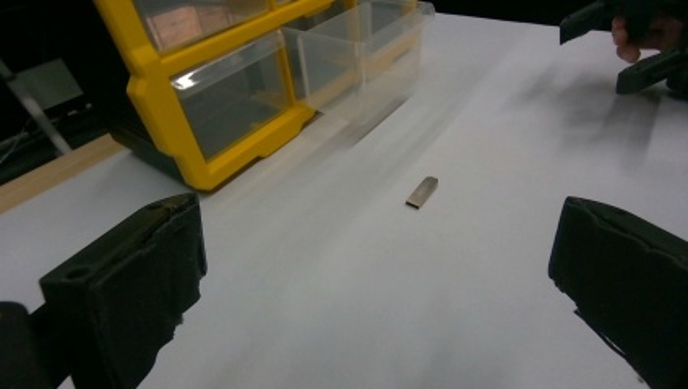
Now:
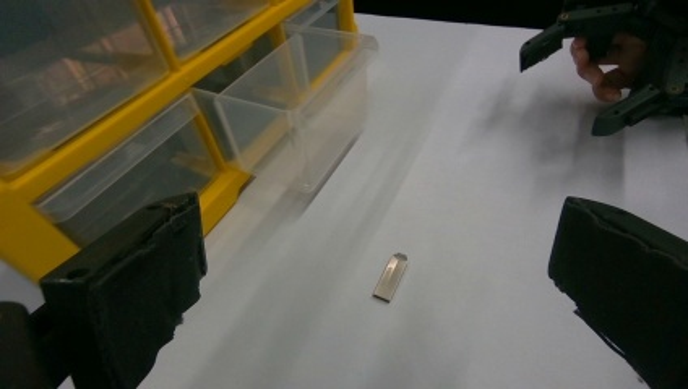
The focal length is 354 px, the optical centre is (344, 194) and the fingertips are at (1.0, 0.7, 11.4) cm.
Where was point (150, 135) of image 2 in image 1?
[246, 53]
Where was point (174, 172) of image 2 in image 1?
[251, 105]
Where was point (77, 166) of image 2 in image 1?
[198, 60]
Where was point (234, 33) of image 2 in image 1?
out of view
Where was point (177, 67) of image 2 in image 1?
[274, 7]
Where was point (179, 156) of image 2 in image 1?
[257, 93]
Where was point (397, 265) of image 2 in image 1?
[429, 185]
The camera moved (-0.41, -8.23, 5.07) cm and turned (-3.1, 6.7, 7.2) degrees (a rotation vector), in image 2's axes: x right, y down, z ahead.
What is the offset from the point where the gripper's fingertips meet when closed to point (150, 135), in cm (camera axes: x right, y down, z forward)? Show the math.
Same point in image 1: (246, 53)
Lens distortion: small
With the camera's turn undone = (246, 53) rotated by (3.1, -6.7, -7.2) degrees = (177, 41)
Disparity in y = 41 - 135 = -94 px
Pixels from centre = 41 - 194 = -153 px
Depth = (focal length * move down - pixels from centre * move ahead) / disparity = (354 * (-8.23) - (-153) * 5.07) / (-94) = (-2913.42 - (-775.71)) / (-94) = -2137.71 / (-94) = 22.7 cm
Right of the camera: about -12.6 cm
Down from the camera: about -3.9 cm
Offset = (right, down, depth) - fingertips = (-12.6, -3.9, 22.7) - (1.0, 0.7, 11.4) = (-13.6, -4.6, 11.3) cm
Would closing now pinch that exact spot? no
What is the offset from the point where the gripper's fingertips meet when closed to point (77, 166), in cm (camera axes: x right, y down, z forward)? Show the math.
Same point in image 1: (198, 60)
Lens distortion: small
With the camera's turn undone = (198, 60) rotated by (3.1, -6.7, -7.2) degrees = (124, 52)
Disparity in y = 52 - 166 = -114 px
Pixels from centre = 52 - 194 = -142 px
Depth = (focal length * move down - pixels from centre * move ahead) / disparity = (354 * (-8.23) - (-142) * 5.07) / (-114) = (-2913.42 - (-719.94)) / (-114) = -2193.48 / (-114) = 19.2 cm
Right of the camera: about -14.7 cm
Down from the camera: about -1.6 cm
Offset = (right, down, depth) - fingertips = (-14.7, -1.6, 19.2) - (1.0, 0.7, 11.4) = (-15.7, -2.3, 7.8) cm
Would closing now pinch that exact spot? no
